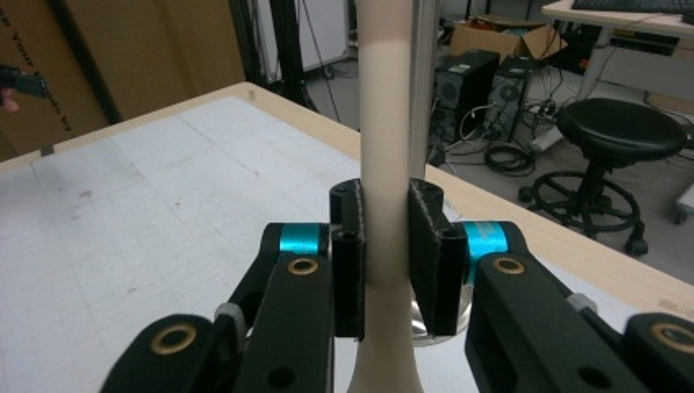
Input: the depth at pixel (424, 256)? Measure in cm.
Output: I'd say 8.4 cm.
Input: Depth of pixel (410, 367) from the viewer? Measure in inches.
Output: 4.5 in.
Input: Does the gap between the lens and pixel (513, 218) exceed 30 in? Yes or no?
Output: No
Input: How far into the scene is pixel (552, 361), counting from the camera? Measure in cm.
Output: The depth is 4.5 cm.
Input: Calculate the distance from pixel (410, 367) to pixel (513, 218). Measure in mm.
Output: Around 368 mm.
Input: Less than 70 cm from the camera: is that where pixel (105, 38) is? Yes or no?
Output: No
